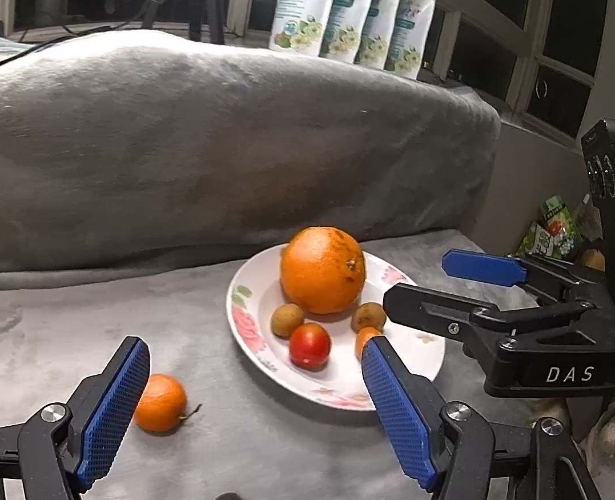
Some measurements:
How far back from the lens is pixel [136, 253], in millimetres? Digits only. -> 284
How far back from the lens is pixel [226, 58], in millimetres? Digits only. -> 234
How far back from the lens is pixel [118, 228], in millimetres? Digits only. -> 254
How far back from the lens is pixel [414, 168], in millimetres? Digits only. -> 395
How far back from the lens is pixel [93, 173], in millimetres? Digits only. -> 216
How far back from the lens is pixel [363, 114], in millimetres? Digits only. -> 316
